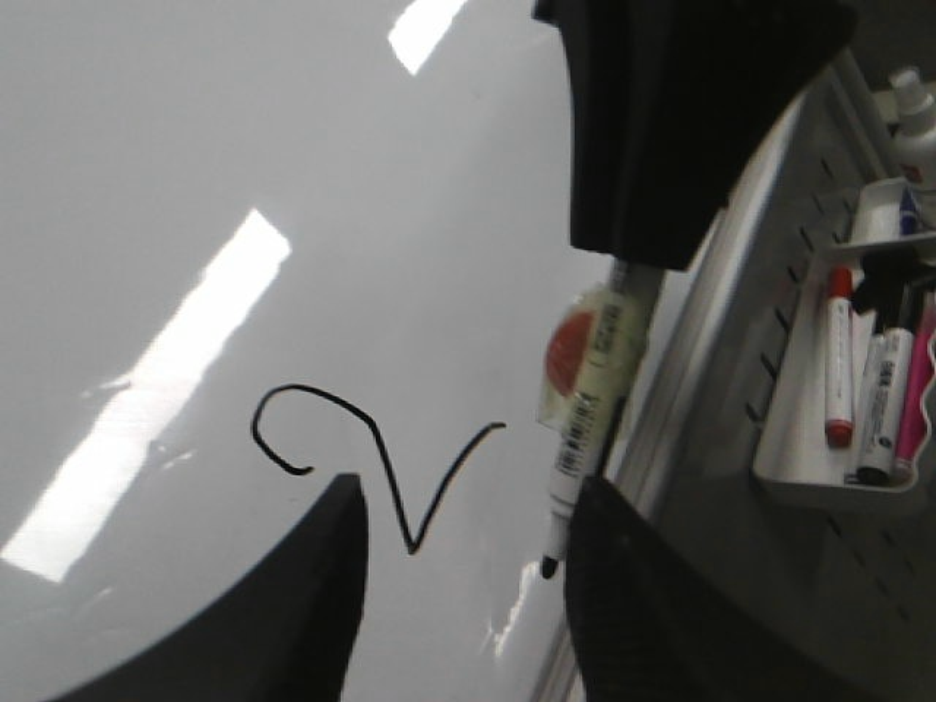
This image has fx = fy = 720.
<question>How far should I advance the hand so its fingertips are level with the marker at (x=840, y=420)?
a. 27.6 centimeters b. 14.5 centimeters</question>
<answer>a</answer>
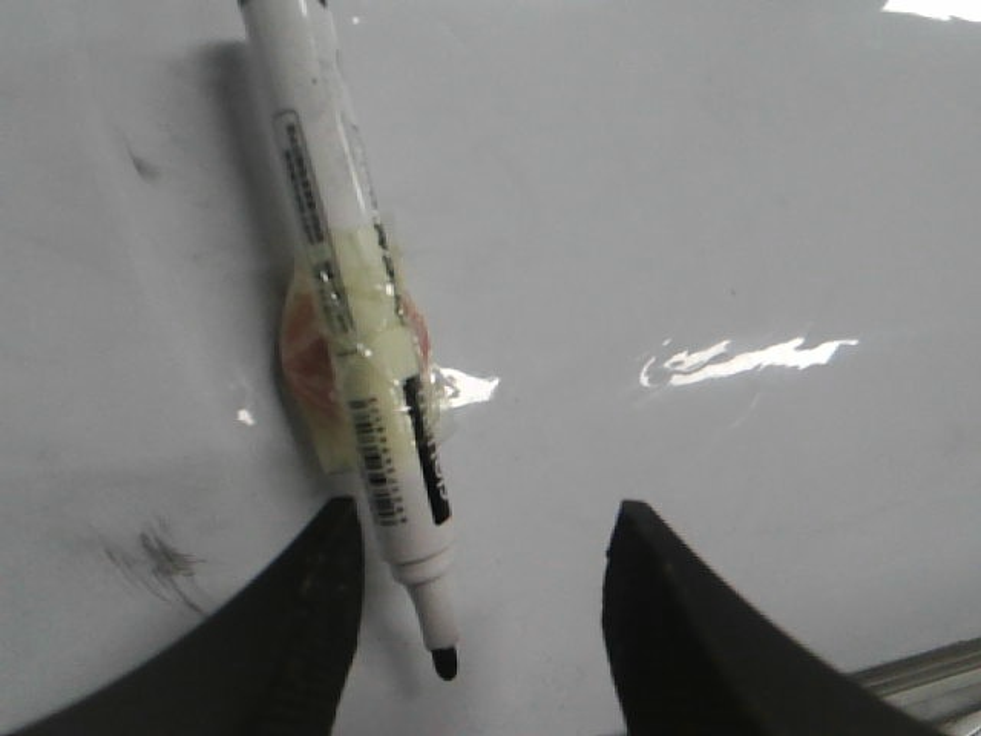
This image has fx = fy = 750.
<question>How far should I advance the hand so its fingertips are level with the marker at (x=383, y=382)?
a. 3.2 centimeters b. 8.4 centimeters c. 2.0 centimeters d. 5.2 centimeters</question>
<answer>a</answer>
